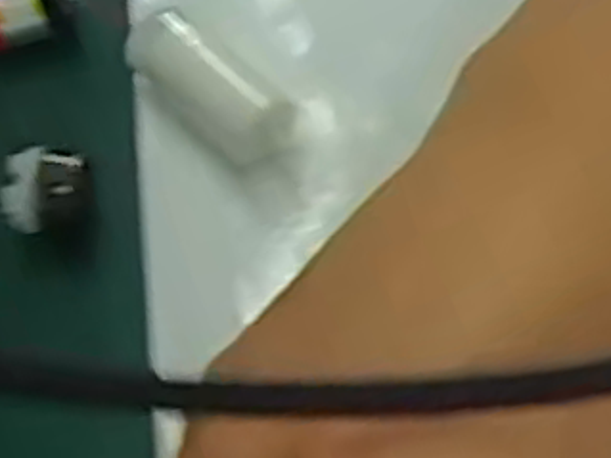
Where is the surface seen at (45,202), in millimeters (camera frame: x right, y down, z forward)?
(-64, -7, 294)

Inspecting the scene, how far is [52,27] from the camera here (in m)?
0.34

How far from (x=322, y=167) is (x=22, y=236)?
0.08m

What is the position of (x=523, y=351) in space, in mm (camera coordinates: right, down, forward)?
(33, 18, 176)

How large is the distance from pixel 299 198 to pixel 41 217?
6.9cm

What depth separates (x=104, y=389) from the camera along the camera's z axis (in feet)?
0.55

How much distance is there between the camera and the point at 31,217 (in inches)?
11.68

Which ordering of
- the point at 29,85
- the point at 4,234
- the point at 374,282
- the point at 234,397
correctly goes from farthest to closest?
the point at 29,85 → the point at 4,234 → the point at 374,282 → the point at 234,397

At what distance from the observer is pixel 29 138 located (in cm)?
33.6

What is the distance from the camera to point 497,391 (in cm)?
17.0

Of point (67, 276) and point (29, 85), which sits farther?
point (29, 85)

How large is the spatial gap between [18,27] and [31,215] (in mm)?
68

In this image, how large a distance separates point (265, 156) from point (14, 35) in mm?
85

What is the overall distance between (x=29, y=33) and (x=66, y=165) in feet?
0.20

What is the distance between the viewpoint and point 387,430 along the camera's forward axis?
6.66 inches

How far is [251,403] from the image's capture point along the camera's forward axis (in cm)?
16.8

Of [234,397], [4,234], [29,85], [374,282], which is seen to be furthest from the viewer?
[29,85]

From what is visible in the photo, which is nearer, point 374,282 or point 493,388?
point 493,388

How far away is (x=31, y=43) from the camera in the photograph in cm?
34.1

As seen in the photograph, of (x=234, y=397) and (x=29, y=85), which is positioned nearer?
(x=234, y=397)

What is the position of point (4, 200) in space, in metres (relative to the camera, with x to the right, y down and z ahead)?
(-0.075, -0.007, 0.296)

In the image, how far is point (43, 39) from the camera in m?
0.34

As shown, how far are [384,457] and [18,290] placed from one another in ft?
0.52
